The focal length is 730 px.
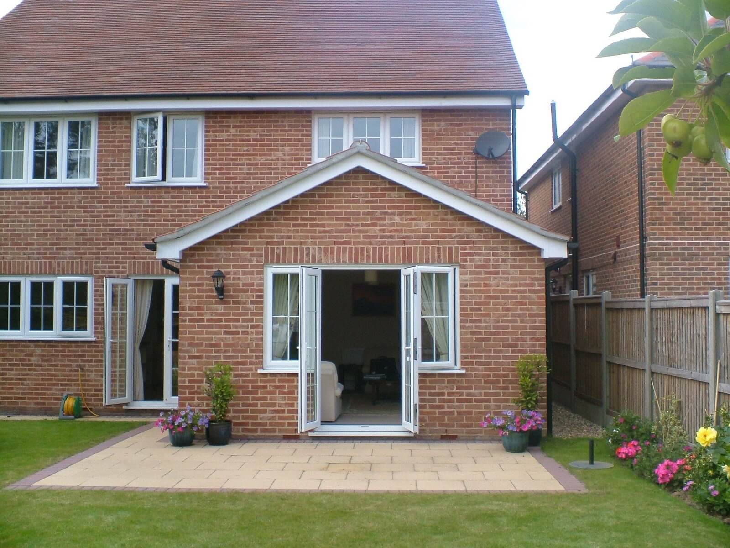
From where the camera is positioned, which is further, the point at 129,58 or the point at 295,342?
the point at 129,58

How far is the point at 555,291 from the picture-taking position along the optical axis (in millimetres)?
18500

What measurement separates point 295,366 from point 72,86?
702 cm

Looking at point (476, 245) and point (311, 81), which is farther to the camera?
point (311, 81)

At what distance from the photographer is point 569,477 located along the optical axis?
795cm

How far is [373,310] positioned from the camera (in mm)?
17250

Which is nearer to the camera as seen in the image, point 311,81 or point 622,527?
point 622,527

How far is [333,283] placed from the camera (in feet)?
57.0

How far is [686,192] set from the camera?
11680mm

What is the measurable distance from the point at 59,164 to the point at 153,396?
449 centimetres

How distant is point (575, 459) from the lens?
892 cm

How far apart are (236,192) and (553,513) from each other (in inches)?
324

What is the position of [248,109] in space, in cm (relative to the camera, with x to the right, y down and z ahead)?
(-203, -287, 1276)

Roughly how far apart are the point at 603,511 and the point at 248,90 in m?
9.08

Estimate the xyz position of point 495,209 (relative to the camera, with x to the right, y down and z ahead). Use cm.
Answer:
(176, -87, 991)

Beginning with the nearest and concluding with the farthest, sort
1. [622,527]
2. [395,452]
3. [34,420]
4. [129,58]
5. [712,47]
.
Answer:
1. [712,47]
2. [622,527]
3. [395,452]
4. [34,420]
5. [129,58]

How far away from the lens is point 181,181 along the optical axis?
1289 cm

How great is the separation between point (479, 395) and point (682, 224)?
4501 millimetres

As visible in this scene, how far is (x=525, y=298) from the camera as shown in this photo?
10.2m

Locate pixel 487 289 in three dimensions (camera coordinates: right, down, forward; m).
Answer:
(1.70, 0.22, 10.18)

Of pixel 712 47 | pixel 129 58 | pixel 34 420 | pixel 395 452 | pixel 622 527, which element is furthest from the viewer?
pixel 129 58

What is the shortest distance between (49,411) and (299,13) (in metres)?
9.90

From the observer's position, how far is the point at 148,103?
12.7m
